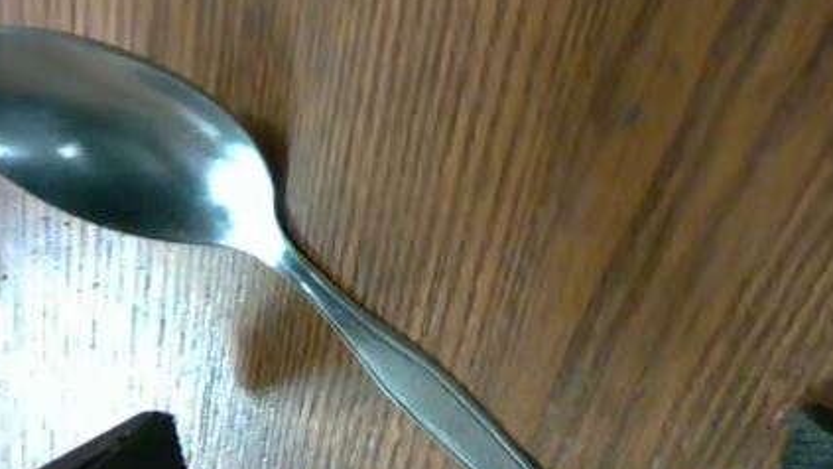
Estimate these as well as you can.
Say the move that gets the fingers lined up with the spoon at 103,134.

Move 4.6 cm to the left and 4.7 cm up.

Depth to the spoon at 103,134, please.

Its depth is about 7.8 cm.

